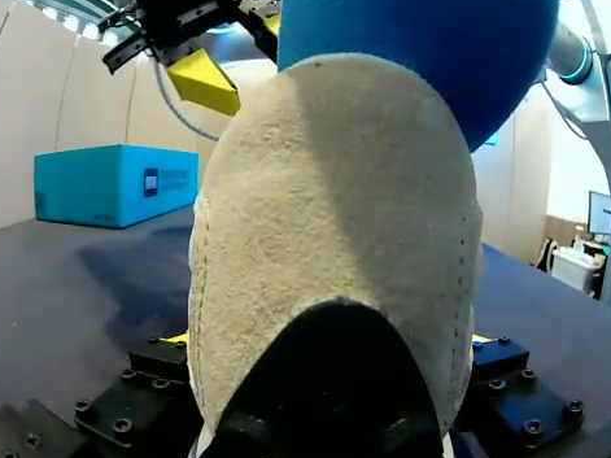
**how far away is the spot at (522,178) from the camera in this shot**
6.5 feet

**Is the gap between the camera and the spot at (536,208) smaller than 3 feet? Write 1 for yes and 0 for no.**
0

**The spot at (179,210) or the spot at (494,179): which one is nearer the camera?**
the spot at (179,210)

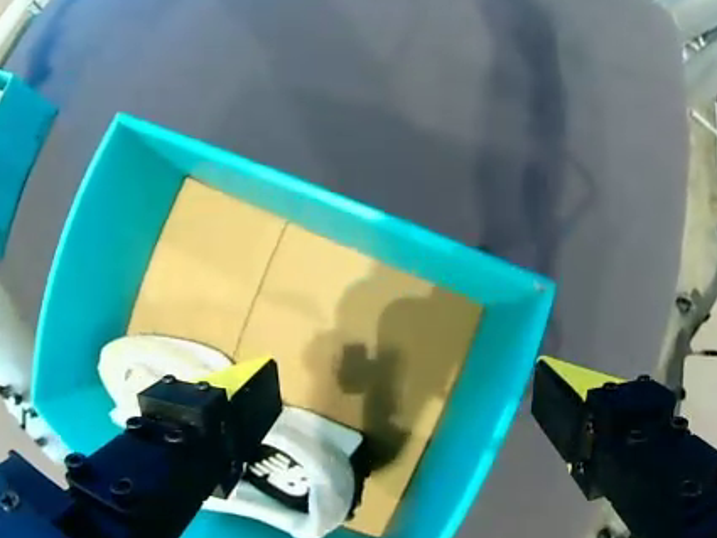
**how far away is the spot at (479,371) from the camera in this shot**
0.9 feet

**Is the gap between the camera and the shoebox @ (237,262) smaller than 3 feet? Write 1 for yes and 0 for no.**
1

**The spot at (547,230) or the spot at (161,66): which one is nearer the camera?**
the spot at (547,230)

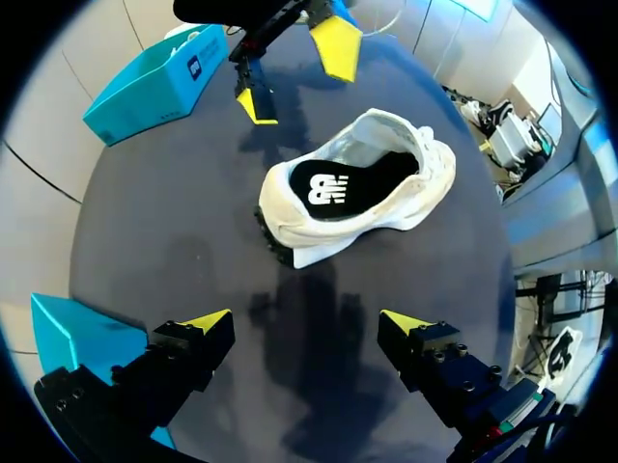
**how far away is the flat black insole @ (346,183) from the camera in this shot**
0.7 feet

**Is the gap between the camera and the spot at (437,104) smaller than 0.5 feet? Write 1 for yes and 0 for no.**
0

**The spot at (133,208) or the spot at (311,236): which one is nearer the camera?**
the spot at (311,236)

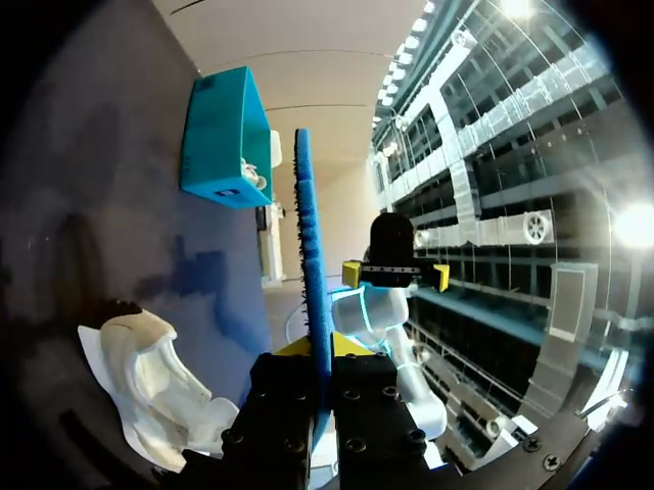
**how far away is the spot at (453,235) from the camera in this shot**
15.8 feet

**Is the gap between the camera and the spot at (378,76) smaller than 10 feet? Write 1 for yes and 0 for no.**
1

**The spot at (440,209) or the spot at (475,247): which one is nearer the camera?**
the spot at (475,247)

